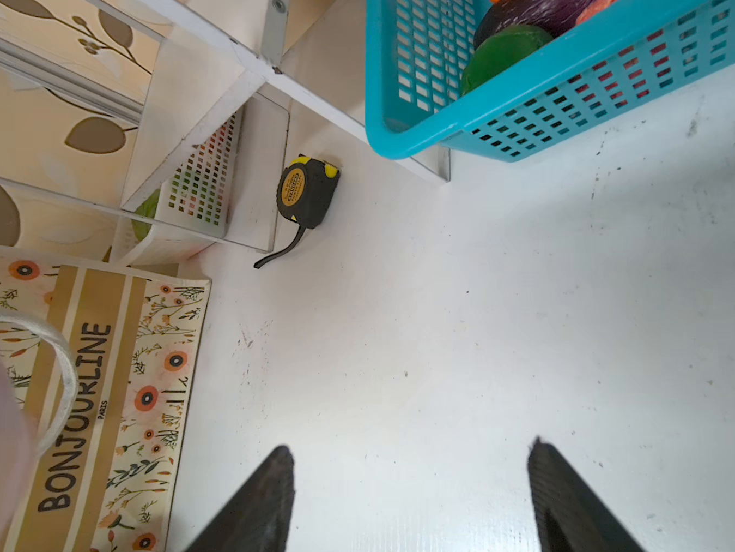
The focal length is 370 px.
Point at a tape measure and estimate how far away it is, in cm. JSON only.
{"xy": [307, 189], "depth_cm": 39.2}
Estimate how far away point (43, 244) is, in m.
0.639
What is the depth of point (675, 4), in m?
0.114
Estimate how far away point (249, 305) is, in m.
0.487
